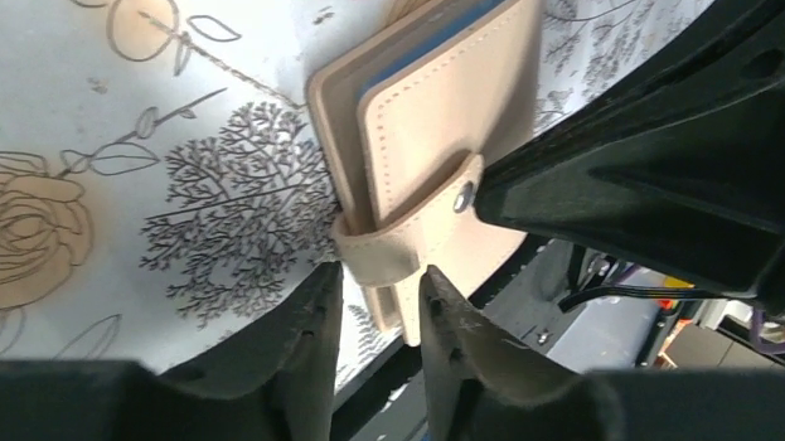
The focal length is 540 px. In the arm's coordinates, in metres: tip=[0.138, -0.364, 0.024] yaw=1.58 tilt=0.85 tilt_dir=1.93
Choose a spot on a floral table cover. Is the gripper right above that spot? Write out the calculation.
Floral table cover: at (95, 35)
Going straight down, the gripper lands at: (377, 274)
Offset right in the picture ≈ -0.049 m
Offset up in the picture ≈ 0.074 m
Picture right, in the arm's axes = (cos(yaw), sin(yaw)) = (cos(1.58), sin(1.58)) = (-0.009, 1.000)
Picture up, in the arm's axes = (-sin(yaw), cos(yaw)) = (-1.000, -0.009)
Move = offset right × picture right + offset up × picture up = -0.049 × (-0.009, 1.000) + 0.074 × (-1.000, -0.009) = (-0.074, -0.050) m
New position = tip + move = (0.138, -0.364) + (-0.074, -0.050) = (0.064, -0.414) m
Distance to move = √((-0.074)² + (-0.050)²) = 0.089 m
Lined up (within 0.02 m)? 0.089 ≥ 0.02, so no
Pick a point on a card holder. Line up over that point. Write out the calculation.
Card holder: at (421, 100)
Going straight down, the gripper lands at: (377, 274)
Offset right in the picture ≈ 0.010 m
Offset up in the picture ≈ 0.050 m
Picture right, in the arm's axes = (cos(yaw), sin(yaw)) = (cos(1.58), sin(1.58)) = (-0.009, 1.000)
Picture up, in the arm's axes = (-sin(yaw), cos(yaw)) = (-1.000, -0.009)
Move = offset right × picture right + offset up × picture up = 0.010 × (-0.009, 1.000) + 0.050 × (-1.000, -0.009) = (-0.050, 0.010) m
New position = tip + move = (0.138, -0.364) + (-0.050, 0.010) = (0.088, -0.354) m
Distance to move = √((-0.050)² + 0.010²) = 0.051 m
Lined up already (within 0.02 m)? 0.051 ≥ 0.02, so no
